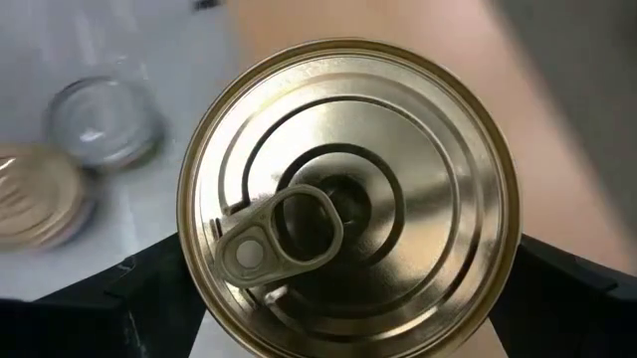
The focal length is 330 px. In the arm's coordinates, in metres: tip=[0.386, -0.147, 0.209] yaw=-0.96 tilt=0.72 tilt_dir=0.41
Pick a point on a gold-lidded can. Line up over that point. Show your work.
Gold-lidded can: pixel (347, 199)
Spot straight below the gripper: (350, 234)
Error right in the image ≈ -0.005 m
Error up in the image ≈ 0.006 m
Image right, in the arm's axes = (cos(yaw), sin(yaw)) = (cos(-0.96), sin(-0.96)) = (0.574, -0.819)
Image up, in the arm's axes = (-sin(yaw), cos(yaw)) = (0.819, 0.574)
Move = error right × image right + error up × image up = -0.005 × (0.574, -0.819) + 0.006 × (0.819, 0.574) = (0.002, 0.008) m
Goal = tip + move = (0.386, -0.147) + (0.002, 0.008) = (0.388, -0.139) m
Distance to move = √(0.002² + 0.008²) = 0.008 m
Lined up to begin with (within 0.02 m)? 0.008 < 0.02, so yes
